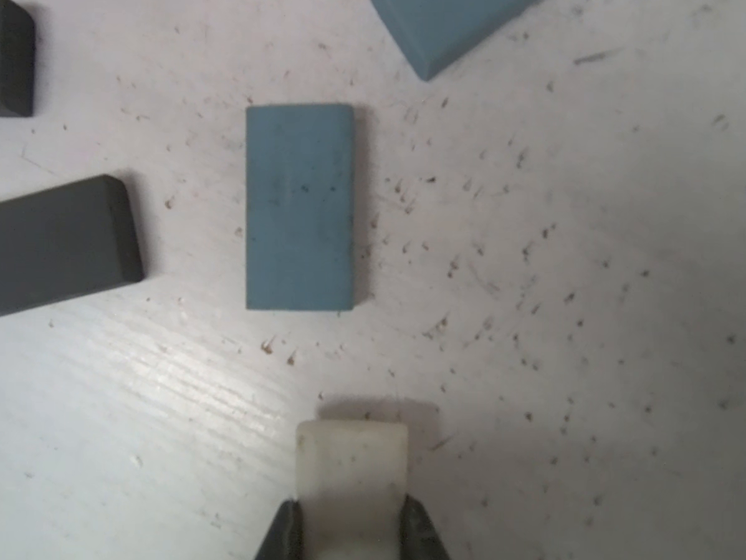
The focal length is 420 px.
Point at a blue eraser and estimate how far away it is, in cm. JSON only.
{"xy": [299, 204], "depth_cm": 9.5}
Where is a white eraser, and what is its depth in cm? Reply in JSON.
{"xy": [353, 456], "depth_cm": 9.3}
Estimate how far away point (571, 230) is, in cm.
10.1
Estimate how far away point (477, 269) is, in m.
0.102
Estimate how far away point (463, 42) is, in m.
0.094
